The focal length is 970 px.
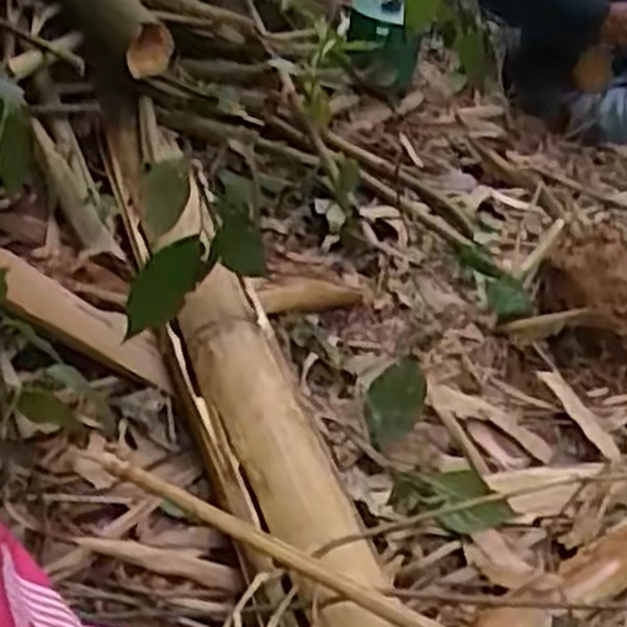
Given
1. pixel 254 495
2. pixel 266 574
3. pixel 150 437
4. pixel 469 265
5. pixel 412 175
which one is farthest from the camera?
pixel 412 175

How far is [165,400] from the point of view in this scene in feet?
2.833

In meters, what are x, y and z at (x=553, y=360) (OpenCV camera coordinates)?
(0.251, 0.049, 1.006)

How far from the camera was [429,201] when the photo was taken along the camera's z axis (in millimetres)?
1266

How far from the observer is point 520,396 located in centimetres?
94.8

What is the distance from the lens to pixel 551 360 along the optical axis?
3.294ft

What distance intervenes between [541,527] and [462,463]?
3.43 inches

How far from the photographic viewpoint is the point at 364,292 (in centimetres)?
107.4

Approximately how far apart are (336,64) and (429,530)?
88.1 cm

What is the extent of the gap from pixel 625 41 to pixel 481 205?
68.8 centimetres

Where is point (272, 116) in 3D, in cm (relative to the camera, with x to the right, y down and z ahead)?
(-5.7, -27.5, 134.5)

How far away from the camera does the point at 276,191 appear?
1.242 meters

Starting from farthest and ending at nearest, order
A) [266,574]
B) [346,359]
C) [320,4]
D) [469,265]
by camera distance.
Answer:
1. [320,4]
2. [469,265]
3. [346,359]
4. [266,574]

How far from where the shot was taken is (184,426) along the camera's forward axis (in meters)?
0.836

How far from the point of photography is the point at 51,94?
1242 mm

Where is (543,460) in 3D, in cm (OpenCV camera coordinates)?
(20.6, 13.1, 86.6)

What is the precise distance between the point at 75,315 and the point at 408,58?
3.120ft

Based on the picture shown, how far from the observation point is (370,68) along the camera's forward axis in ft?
5.392

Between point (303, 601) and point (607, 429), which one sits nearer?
point (303, 601)

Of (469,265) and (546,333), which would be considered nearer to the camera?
(546,333)

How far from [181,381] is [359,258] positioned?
1.083 ft

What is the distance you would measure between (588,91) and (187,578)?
141.3 centimetres

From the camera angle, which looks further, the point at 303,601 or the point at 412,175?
the point at 412,175
